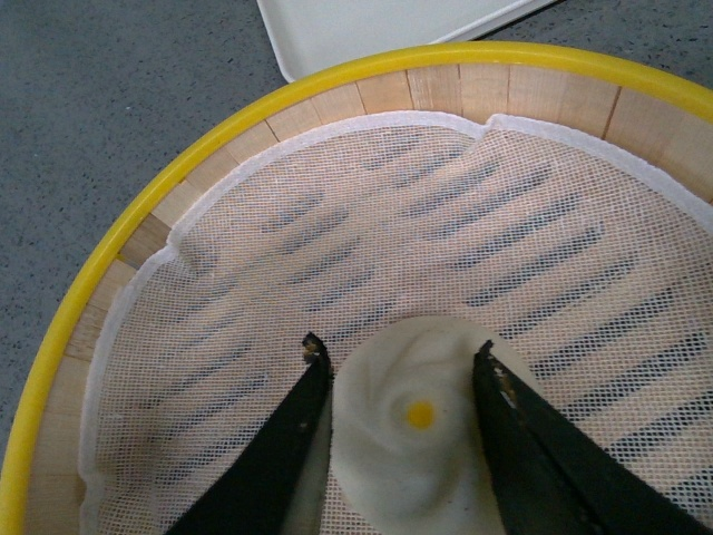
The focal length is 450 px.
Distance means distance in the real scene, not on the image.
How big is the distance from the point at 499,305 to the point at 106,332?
132 mm

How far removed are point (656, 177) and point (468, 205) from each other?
0.184ft

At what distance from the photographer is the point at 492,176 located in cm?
15.6

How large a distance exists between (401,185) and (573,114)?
0.200 feet

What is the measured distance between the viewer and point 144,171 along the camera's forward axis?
0.26 meters

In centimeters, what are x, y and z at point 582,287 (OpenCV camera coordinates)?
(7.0, 0.4, 13.7)

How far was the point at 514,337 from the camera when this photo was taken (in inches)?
5.37

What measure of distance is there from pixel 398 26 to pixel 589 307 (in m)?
0.19

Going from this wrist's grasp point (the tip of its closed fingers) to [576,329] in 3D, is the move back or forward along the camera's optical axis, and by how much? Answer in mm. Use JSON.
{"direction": "forward", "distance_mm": 31}

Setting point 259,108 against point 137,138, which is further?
point 137,138

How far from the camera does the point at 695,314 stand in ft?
0.40

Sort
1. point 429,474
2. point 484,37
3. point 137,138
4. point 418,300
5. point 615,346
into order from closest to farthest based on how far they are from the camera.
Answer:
point 429,474
point 615,346
point 418,300
point 484,37
point 137,138

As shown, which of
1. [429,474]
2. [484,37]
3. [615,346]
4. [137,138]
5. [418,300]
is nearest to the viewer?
[429,474]

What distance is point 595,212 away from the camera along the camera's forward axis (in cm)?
14.0

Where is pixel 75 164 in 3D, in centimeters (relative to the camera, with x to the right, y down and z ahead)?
(-17.8, -7.0, 28.0)

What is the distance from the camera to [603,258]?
137 mm

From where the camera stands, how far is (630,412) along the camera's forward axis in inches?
4.72

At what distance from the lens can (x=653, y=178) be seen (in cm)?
12.6

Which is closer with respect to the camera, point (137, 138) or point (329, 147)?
point (329, 147)

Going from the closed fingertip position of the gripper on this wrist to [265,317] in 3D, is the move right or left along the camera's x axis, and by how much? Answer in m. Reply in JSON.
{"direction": "left", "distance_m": 0.041}

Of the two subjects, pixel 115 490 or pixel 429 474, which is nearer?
pixel 429 474

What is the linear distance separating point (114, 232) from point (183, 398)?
0.204 feet

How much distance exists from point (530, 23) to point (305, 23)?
0.13 metres

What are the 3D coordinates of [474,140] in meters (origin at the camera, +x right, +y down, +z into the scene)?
(0.041, -0.046, 0.154)

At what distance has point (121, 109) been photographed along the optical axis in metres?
0.29

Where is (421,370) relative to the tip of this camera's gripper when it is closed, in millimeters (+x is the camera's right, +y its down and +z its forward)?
(6, 0, -5)

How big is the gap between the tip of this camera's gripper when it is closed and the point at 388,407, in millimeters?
10
